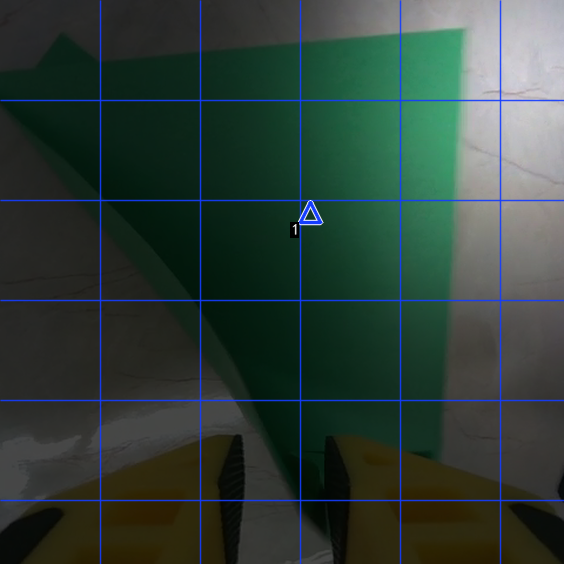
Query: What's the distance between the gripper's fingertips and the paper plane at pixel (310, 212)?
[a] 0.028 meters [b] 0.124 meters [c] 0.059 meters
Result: c
